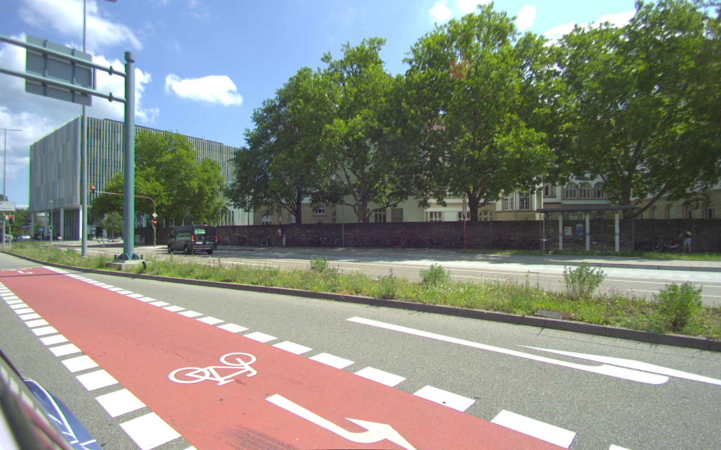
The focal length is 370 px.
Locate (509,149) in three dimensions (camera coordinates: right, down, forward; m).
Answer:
(9.03, -4.21, 21.86)

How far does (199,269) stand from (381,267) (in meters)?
8.11

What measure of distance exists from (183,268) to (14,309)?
4.60m

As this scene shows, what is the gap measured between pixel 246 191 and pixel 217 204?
23.0 metres

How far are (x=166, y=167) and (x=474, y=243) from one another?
47.1 meters

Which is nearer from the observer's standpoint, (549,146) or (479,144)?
(549,146)

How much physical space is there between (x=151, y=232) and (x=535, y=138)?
5039 cm

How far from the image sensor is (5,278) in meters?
12.3

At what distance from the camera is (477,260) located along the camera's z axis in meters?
20.2

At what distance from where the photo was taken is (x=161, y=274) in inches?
439

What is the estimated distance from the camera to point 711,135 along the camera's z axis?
2096cm

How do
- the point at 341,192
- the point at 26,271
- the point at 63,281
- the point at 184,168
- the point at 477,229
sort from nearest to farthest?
1. the point at 63,281
2. the point at 26,271
3. the point at 477,229
4. the point at 341,192
5. the point at 184,168

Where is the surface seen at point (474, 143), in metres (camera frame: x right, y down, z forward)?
(9.93, -6.49, 31.17)

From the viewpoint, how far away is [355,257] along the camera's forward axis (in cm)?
2579

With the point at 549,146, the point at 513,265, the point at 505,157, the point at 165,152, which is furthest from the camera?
the point at 165,152

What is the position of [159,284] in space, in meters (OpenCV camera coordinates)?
(-5.24, 1.59, 10.06)

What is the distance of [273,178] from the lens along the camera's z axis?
101 ft

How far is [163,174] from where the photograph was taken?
50.0 metres

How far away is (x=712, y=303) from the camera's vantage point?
470cm

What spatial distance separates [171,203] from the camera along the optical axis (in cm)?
5778

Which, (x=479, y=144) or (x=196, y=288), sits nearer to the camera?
(x=196, y=288)

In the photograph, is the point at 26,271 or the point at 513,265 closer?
the point at 26,271

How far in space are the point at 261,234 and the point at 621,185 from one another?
33134 mm
